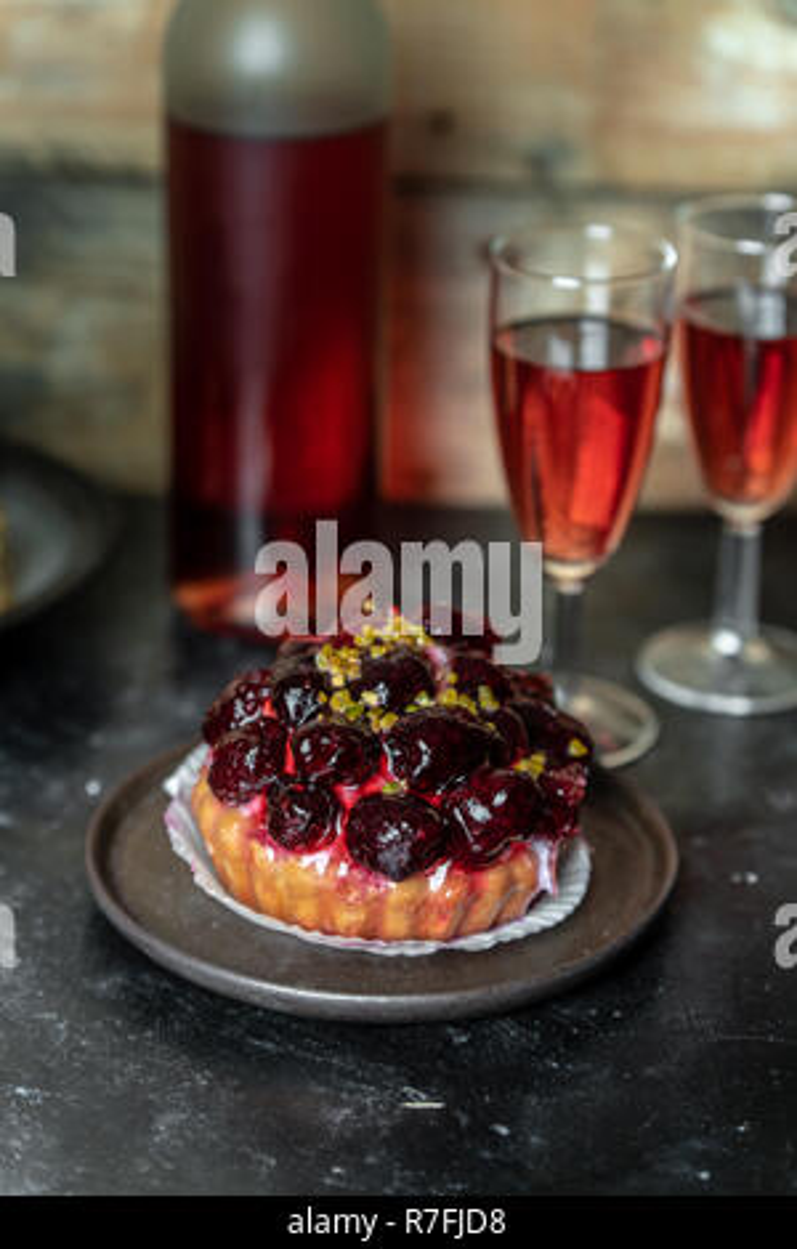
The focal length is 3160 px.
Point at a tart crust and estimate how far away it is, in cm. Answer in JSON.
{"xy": [359, 888], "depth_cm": 83.3}
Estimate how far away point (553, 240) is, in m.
0.999
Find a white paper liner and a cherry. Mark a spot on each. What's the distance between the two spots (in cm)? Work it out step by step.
White paper liner: pixel (474, 942), depth: about 84.3 cm
Cherry: pixel (437, 748), depth: about 83.2 cm
Gap in the image plane: about 5.3 cm
Depth gap = 84.3 - 83.2 = 1.1 cm
Straight-line distance = sqrt(gap in the image plane^2 + depth gap^2) = sqrt(5.3^2 + 1.1^2) = 5.4 cm
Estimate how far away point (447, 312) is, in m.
1.164
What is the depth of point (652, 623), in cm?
109.7
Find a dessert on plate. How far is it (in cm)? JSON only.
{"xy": [389, 785], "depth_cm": 83.4}
